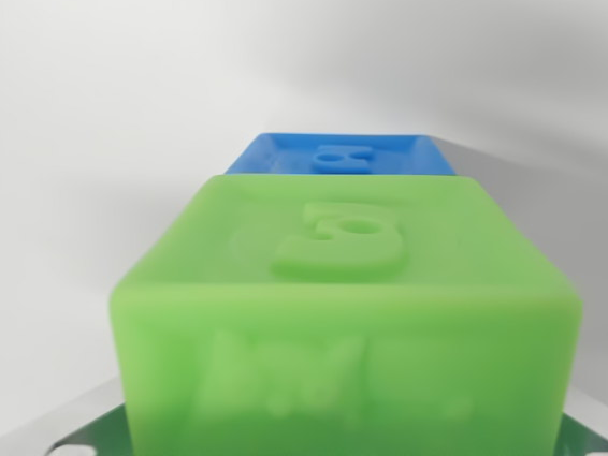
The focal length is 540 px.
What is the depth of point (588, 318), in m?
0.183
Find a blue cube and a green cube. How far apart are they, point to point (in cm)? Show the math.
Blue cube: pixel (280, 152), depth ≈ 15.6 cm
Green cube: pixel (312, 315), depth ≈ 7.1 cm
Offset across the image ≈ 3.3 cm
Depth offset = 15.6 - 7.1 = 8.5 cm
Total distance = √(offset across the image² + depth offset²) = √(3.3² + 8.5²) = 9.1 cm
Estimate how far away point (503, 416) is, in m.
0.079
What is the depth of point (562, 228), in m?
0.174
